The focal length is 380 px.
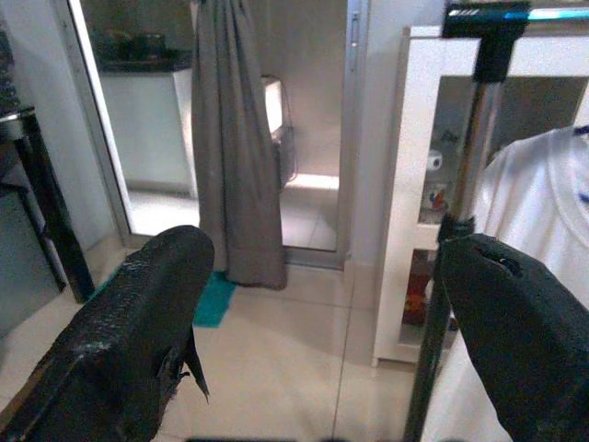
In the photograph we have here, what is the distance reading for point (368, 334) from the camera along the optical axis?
1144mm

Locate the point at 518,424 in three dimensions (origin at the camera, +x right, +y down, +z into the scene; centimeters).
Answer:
(4.4, 4.0, 7.4)

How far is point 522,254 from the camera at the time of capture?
0.082m

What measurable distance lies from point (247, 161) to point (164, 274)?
1006 millimetres

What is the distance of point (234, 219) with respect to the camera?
116.3 centimetres

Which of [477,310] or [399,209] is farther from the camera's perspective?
[399,209]

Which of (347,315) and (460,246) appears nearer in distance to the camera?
(460,246)

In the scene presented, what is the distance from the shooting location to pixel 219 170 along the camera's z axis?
109.0cm

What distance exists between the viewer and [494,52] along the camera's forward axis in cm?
25.7

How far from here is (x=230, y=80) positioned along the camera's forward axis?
968 millimetres

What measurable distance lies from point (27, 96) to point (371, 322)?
1.243m

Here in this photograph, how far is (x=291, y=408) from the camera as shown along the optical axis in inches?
37.20

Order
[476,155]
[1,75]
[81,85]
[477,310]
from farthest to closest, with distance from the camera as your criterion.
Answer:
[81,85] → [1,75] → [476,155] → [477,310]

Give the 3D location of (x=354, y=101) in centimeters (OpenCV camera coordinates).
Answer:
(16.4, -34.6, 108.0)

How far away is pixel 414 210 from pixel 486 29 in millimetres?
588

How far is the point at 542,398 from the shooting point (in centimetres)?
6.6

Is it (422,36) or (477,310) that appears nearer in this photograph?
(477,310)

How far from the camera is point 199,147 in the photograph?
107.3 cm

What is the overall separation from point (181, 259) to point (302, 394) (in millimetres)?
1000

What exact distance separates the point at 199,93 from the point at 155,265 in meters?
1.026

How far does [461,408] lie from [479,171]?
0.374 meters

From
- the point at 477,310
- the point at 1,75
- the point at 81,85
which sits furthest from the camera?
the point at 81,85

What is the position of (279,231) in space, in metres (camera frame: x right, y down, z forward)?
(-0.058, 0.031, 1.177)
